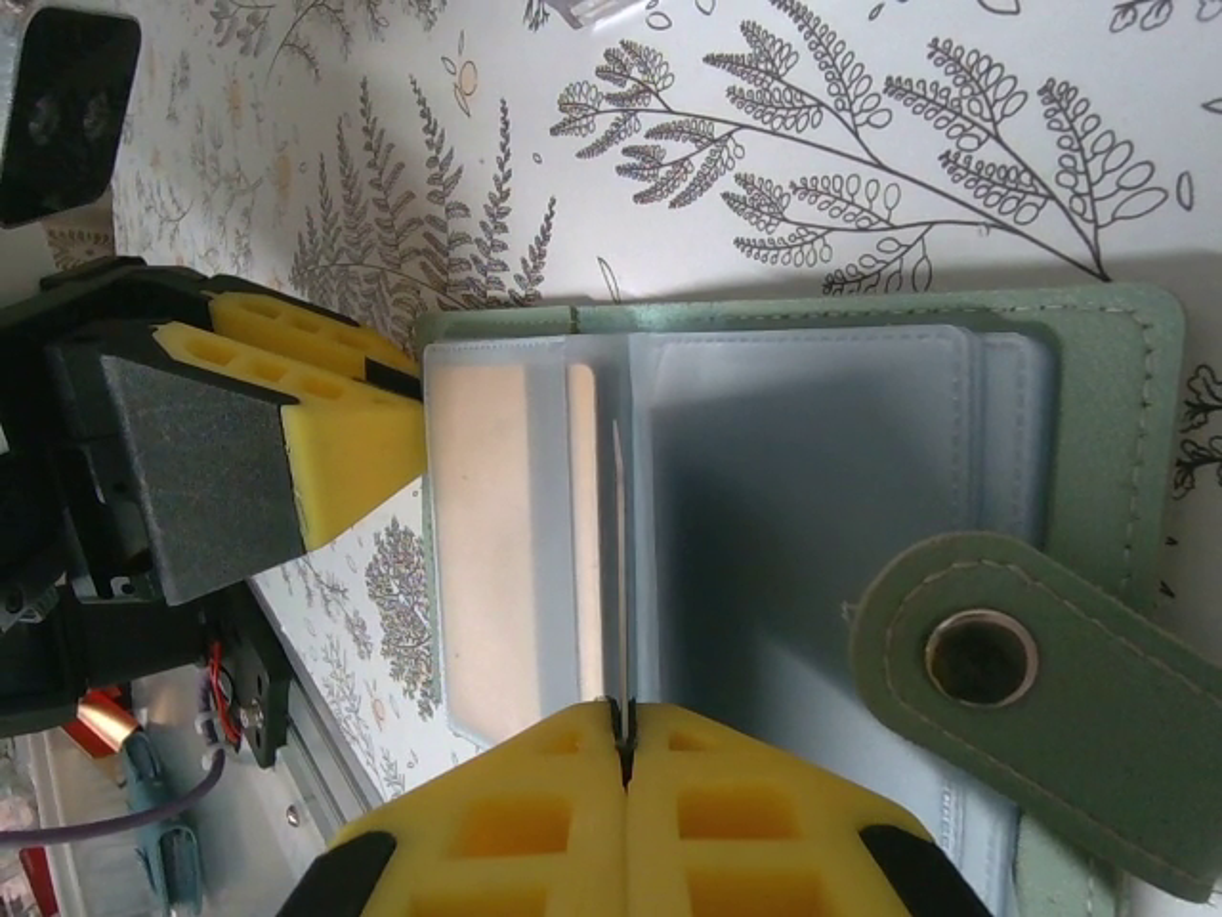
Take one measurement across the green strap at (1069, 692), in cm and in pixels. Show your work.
Real size ≈ 2.3 cm
Opposite edges: (1006, 793), (1123, 608)
Apparent size = sqrt((1123 - 1006)^2 + (793 - 608)^2) = 219 px
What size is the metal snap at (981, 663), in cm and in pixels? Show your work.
Real size ≈ 1.0 cm
Opposite edges: (981, 610), (981, 707)
Apparent size = 707 - 610 = 97 px
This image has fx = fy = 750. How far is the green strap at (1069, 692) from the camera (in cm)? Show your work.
Distance = focal length * real size / apparent size = 750 * 2.3 / 219 = 7.9 cm
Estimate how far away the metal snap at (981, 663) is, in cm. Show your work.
Distance = focal length * real size / apparent size = 750 * 1.0 / 97 = 7.7 cm
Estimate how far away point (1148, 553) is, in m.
0.081
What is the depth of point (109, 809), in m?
0.689
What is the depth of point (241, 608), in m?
0.354
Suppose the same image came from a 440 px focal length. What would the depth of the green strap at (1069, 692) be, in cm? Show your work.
Distance = focal length * real size / apparent size = 440 * 2.3 / 219 = 4.6 cm
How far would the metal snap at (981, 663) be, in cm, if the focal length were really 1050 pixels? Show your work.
Distance = focal length * real size / apparent size = 1050 * 1.0 / 97 = 10.8 cm
